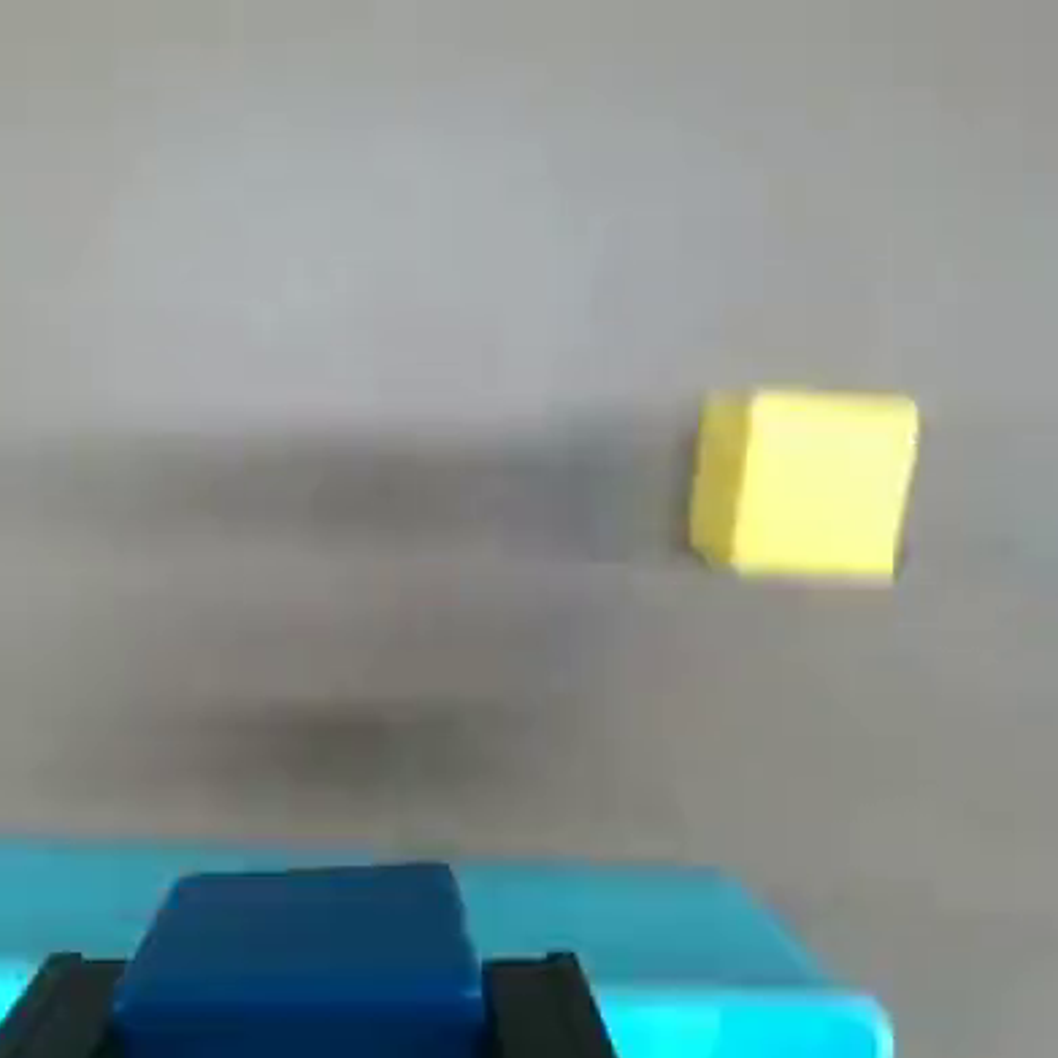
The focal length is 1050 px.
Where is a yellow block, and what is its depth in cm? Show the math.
Location: (802, 472)
Edge pixels: (695, 477), (906, 488)
Apparent size = sqrt((906 - 695)^2 + (488 - 477)^2) = 211 px
Real size ≈ 6.2 cm
Depth = focal length * real size / apparent size = 1050 * 6.2 / 211 = 30.9 cm
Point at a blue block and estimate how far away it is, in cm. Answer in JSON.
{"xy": [299, 1013], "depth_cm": 12.2}
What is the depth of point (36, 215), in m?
0.33
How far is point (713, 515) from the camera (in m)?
0.33
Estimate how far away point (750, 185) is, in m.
0.33
